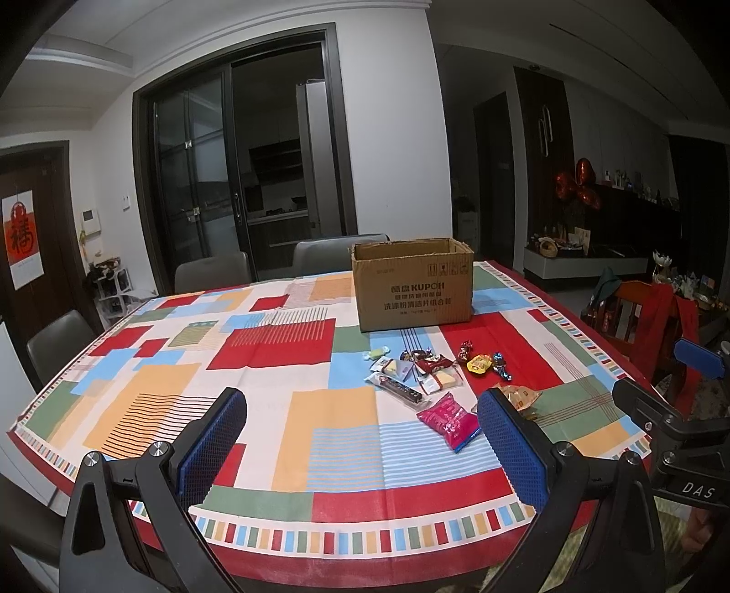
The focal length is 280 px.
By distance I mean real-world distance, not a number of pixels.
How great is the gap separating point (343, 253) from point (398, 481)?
33.95 inches

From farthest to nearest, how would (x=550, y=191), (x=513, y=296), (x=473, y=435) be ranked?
1. (x=550, y=191)
2. (x=513, y=296)
3. (x=473, y=435)

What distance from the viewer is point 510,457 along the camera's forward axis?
0.249ft

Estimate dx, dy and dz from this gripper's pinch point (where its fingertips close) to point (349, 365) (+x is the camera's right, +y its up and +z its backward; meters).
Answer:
(-0.021, -0.059, -0.344)

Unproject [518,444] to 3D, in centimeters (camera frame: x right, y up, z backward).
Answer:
(5.0, -4.3, -7.2)

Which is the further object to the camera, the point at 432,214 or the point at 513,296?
the point at 432,214

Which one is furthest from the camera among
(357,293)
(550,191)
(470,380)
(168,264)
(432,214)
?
(550,191)

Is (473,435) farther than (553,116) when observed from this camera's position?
No

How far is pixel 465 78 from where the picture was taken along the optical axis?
248.0cm

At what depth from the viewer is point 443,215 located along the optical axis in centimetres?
162.7

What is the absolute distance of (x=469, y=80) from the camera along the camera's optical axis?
97.42 inches

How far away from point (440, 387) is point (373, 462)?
15.5 centimetres

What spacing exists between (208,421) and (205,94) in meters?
2.21

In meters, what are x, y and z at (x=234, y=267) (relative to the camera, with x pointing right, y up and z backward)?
(-0.497, 0.168, -1.008)

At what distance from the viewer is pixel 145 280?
1.71m

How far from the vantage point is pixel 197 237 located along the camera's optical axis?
1.73 m

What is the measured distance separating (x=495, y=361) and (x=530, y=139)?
2.74 meters

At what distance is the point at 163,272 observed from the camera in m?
1.77

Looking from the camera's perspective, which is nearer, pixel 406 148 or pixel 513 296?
pixel 513 296

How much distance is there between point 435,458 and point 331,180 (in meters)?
1.69

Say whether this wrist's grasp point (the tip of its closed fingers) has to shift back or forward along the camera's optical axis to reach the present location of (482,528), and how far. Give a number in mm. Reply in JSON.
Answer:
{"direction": "forward", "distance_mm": 62}

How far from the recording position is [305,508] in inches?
9.40

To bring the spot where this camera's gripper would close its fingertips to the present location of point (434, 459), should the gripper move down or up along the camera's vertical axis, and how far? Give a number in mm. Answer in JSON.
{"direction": "down", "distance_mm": 137}

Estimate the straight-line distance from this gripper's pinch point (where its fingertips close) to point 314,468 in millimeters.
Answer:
225

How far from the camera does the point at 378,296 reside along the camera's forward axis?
534mm

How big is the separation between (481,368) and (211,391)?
0.45 m

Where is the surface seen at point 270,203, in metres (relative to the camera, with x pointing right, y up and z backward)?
(-1.336, 1.560, -3.739)
